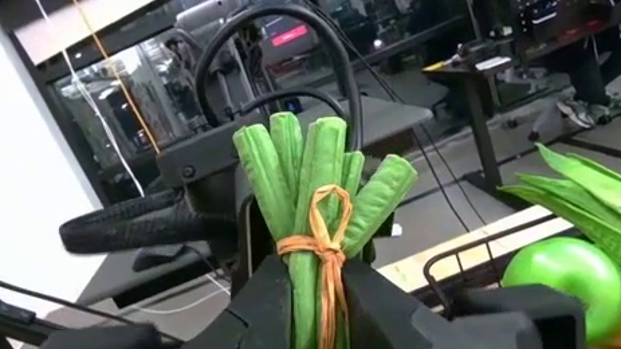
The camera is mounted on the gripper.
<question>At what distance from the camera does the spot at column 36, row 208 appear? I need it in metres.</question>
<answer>2.60</answer>
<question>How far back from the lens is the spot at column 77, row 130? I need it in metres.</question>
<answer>3.10</answer>
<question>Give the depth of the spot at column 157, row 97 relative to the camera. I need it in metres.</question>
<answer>3.10</answer>
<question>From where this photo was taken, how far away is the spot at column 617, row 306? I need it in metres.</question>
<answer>0.31</answer>
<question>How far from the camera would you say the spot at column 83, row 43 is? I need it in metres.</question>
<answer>2.93</answer>
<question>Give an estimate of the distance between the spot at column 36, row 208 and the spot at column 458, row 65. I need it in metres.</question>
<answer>2.62</answer>
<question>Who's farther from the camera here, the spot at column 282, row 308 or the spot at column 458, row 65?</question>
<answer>spot at column 458, row 65</answer>
